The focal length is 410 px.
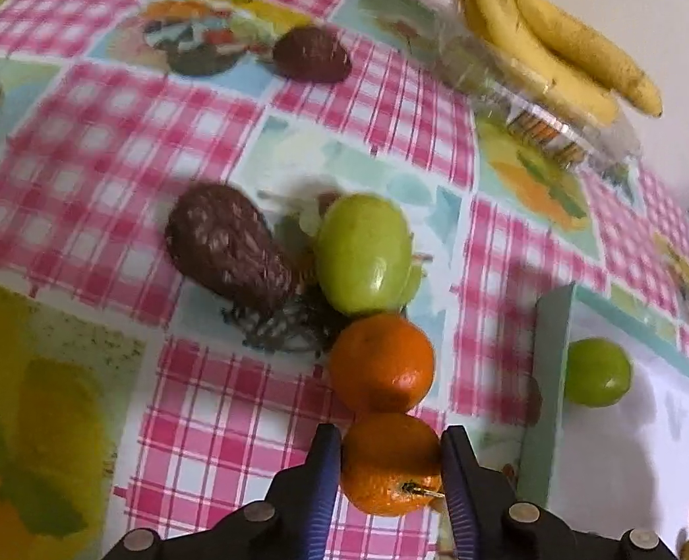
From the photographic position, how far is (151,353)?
134mm

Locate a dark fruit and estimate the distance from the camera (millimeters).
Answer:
(227, 247), 134 millimeters

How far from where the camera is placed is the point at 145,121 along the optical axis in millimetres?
169

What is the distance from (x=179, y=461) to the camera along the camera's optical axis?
123 millimetres

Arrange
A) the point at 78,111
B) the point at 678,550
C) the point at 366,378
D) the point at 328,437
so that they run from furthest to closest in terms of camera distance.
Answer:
1. the point at 678,550
2. the point at 78,111
3. the point at 366,378
4. the point at 328,437

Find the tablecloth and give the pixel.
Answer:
(49,181)

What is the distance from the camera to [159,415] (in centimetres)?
12.7

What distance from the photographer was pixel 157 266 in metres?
0.148

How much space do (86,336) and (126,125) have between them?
4.00 inches

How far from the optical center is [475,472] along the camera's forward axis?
0.272 feet

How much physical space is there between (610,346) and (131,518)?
0.744ft

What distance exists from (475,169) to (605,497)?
213mm

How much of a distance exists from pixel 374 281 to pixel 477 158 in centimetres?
13.7

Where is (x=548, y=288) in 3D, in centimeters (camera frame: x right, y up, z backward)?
(12.0, -0.3, -21.8)

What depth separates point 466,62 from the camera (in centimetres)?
23.5

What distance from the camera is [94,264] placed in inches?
5.45

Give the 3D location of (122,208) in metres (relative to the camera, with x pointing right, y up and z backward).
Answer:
(-0.094, 0.032, -0.151)

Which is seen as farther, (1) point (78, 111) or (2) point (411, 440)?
(1) point (78, 111)
